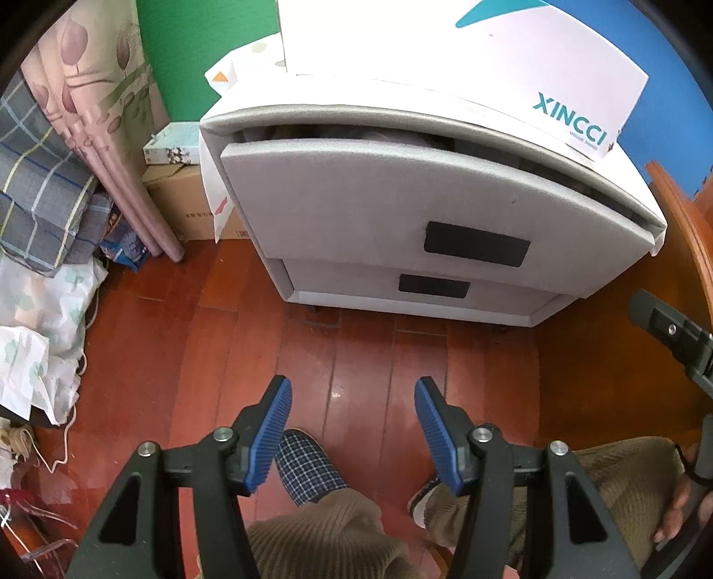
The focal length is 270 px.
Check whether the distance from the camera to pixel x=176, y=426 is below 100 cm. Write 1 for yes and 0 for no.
1
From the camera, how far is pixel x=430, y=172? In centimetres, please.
approx. 17 cm
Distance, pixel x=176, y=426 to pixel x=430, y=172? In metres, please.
approx. 0.65 m
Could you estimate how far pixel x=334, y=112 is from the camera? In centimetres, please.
approx. 15 cm
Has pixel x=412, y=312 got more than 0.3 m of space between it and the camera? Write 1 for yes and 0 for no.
1
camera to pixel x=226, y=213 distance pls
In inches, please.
approx. 13 in
